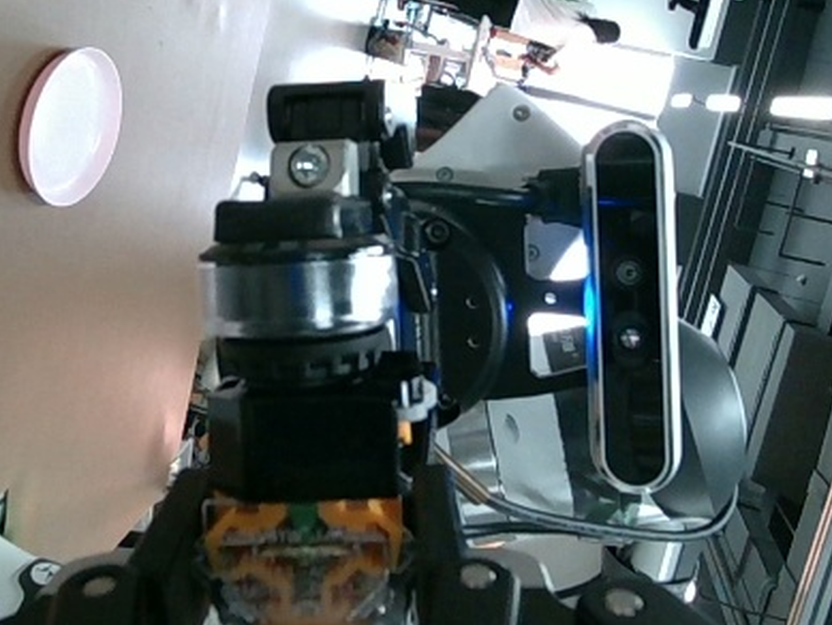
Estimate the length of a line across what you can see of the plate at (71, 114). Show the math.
Real size ≈ 18.7 cm
Edges: (70, 52), (70, 204)
Size in the image = 204 − 52 = 152 px
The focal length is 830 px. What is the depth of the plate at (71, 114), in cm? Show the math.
Distance = focal length × real size / size in the image = 830 × 18.7 / 152 = 102.1 cm
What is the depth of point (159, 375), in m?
1.474
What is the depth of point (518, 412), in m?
0.355
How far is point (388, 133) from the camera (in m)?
0.222
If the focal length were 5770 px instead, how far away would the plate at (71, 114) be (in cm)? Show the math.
Distance = focal length × real size / size in the image = 5770 × 18.7 / 152 = 709.9 cm
